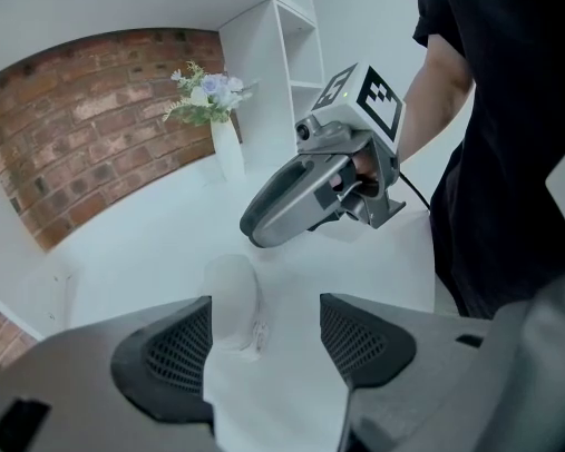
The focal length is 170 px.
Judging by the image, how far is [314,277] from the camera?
21.4 cm

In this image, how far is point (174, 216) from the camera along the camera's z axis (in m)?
0.375

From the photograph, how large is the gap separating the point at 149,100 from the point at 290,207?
564 millimetres

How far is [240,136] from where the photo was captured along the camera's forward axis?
0.583 meters

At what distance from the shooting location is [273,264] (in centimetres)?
23.8

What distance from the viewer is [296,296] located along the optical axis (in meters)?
0.196

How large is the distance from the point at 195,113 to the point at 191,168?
0.173 meters

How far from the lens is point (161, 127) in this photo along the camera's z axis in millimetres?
390

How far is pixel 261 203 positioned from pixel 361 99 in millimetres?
135

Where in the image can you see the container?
(232,302)

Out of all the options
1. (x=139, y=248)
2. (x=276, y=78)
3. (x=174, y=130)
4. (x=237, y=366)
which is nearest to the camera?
(x=237, y=366)

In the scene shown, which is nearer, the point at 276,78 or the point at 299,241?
the point at 299,241

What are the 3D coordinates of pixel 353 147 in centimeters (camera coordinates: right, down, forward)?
(5.6, -6.0, 11.7)

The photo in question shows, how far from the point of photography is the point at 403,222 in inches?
10.74

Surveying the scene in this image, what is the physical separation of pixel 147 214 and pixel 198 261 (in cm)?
27.3

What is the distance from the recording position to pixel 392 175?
13.4 cm

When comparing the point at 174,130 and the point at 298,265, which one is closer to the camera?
the point at 298,265

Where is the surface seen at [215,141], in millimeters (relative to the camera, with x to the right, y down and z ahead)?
(-188, -239, 421)
